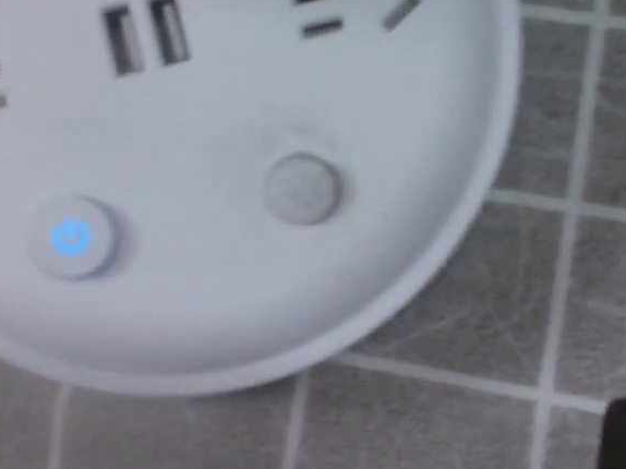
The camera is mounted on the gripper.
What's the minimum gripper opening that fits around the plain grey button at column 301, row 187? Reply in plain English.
The plain grey button at column 301, row 187: about 1.3 centimetres.

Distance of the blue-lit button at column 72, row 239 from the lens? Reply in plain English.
Somewhere near 17.3 centimetres.

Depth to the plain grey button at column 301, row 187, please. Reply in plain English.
The camera is 17.2 centimetres from the plain grey button at column 301, row 187.

